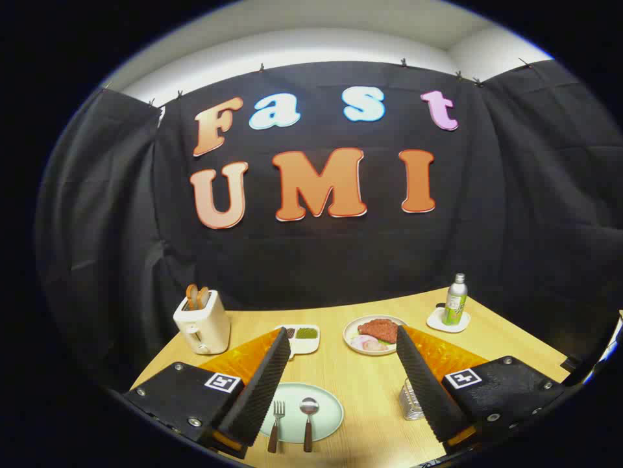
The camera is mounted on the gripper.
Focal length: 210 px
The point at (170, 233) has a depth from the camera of 89.3 cm.
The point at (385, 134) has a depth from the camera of 79.9 cm.
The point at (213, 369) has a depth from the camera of 7.8 cm.
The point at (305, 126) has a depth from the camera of 80.4 cm.
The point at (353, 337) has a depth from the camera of 55.2 cm.
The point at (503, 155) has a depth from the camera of 68.9 cm.
